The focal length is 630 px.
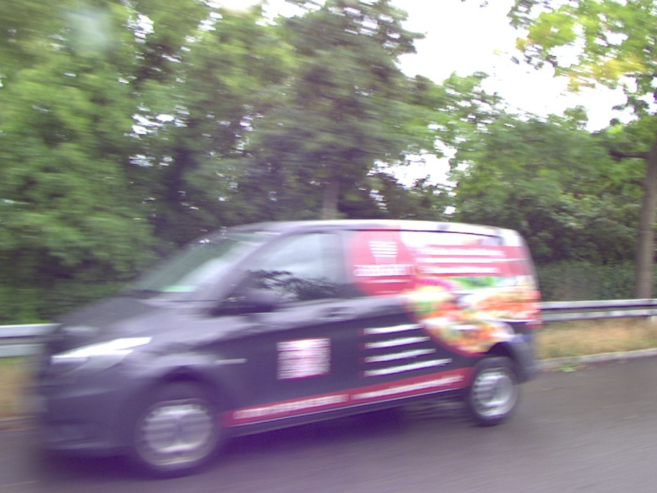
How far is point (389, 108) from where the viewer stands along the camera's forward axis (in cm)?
884

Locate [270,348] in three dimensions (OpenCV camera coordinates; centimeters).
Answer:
(-46, 76, 483)

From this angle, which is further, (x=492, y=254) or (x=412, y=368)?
(x=492, y=254)

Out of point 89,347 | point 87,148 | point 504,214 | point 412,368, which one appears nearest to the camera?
point 89,347

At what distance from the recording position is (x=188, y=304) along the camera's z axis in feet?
15.0

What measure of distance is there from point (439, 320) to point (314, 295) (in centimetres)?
134

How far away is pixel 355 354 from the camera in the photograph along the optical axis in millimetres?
5307

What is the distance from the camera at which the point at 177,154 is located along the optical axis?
12.7 metres

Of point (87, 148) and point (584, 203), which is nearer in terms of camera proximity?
point (87, 148)

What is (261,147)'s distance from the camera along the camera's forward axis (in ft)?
29.6

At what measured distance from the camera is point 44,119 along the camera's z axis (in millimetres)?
10803

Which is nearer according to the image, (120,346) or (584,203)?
(120,346)

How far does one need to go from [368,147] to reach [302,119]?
957mm

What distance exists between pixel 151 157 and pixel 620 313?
36.4 ft

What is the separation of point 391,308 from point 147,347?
2.19 meters

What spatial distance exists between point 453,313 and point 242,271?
212cm

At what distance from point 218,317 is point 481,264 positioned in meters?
2.86

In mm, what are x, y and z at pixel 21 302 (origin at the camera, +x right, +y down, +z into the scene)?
(-4886, 852, 9639)

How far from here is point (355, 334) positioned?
205 inches

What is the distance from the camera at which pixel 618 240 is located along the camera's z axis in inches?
820

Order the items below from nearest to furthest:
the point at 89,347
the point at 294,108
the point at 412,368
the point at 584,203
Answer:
1. the point at 89,347
2. the point at 412,368
3. the point at 294,108
4. the point at 584,203

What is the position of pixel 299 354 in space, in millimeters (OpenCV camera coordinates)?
(-237, 815, 4939)

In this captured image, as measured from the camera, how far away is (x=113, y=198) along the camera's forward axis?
12488 mm
